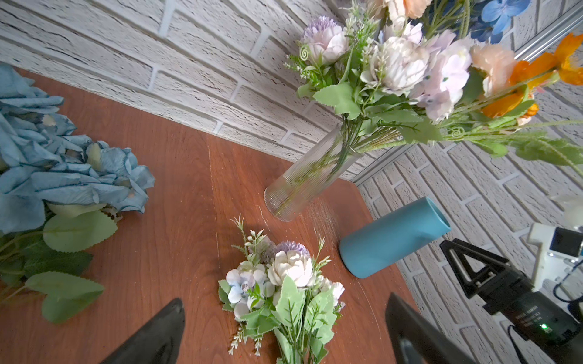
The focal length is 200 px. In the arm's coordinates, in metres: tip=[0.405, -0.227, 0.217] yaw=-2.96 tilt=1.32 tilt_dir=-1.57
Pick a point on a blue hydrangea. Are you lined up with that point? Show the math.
Blue hydrangea: at (57, 168)
Spot straight below the gripper: below the image
Gap right in the image: about -0.147 m
Gap up in the image: about 0.099 m
Image right, in the arm's axes = (cos(yaw), sin(yaw)) = (cos(-2.96), sin(-2.96)) = (-0.984, -0.181)
Image up, in the arm's axes = (-sin(yaw), cos(yaw)) = (0.181, -0.984)
Move = gap right * image right + gap up * image up = -0.147 * (-0.984, -0.181) + 0.099 * (0.181, -0.984) = (0.163, -0.071) m
Target = tip + move = (0.405, -0.227) + (0.163, -0.071) = (0.568, -0.298) m
Length of the move = sqrt(0.163^2 + (-0.071)^2) = 0.178 m
Lined up (within 0.02 m)? 0.178 >= 0.02, so no
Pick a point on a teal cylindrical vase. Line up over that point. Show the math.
Teal cylindrical vase: at (416, 224)
Spot straight below the gripper: below the image
Gap right in the image: about 0.328 m
Gap up in the image: about 0.203 m
Image right, in the arm's axes = (cos(yaw), sin(yaw)) = (cos(-2.96), sin(-2.96)) = (-0.984, -0.181)
Image up, in the arm's axes = (-sin(yaw), cos(yaw)) = (0.181, -0.984)
Move = gap right * image right + gap up * image up = 0.328 * (-0.984, -0.181) + 0.203 * (0.181, -0.984) = (-0.286, -0.259) m
Target = tip + move = (0.405, -0.227) + (-0.286, -0.259) = (0.119, -0.486) m
Length of the move = sqrt((-0.286)^2 + (-0.259)^2) = 0.386 m
Lined up before the move (within 0.02 m)? 0.386 >= 0.02, so no
